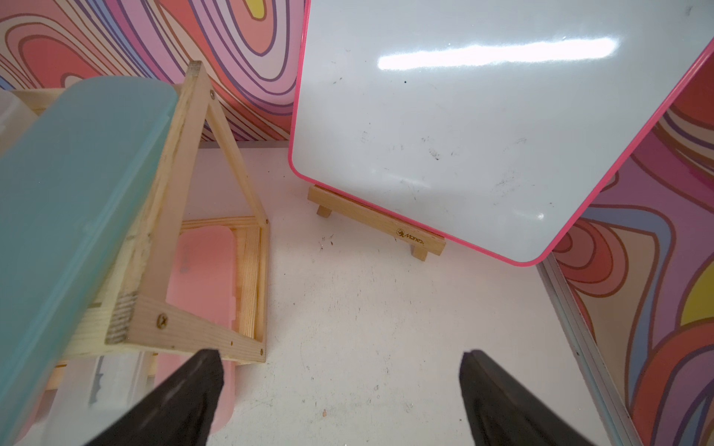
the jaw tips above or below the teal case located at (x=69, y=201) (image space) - below
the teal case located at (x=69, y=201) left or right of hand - left
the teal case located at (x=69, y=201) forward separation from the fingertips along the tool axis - 1.9 inches
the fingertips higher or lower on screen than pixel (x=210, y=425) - higher
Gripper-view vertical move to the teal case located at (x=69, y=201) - up
